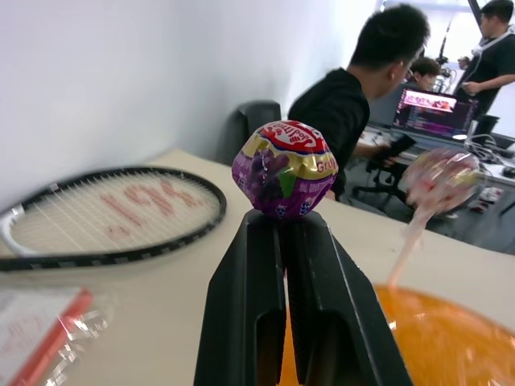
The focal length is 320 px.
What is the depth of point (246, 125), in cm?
105.9
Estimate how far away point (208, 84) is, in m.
0.829
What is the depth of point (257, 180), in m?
0.082
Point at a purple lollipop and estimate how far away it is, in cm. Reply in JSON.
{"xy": [286, 169], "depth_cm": 7.9}
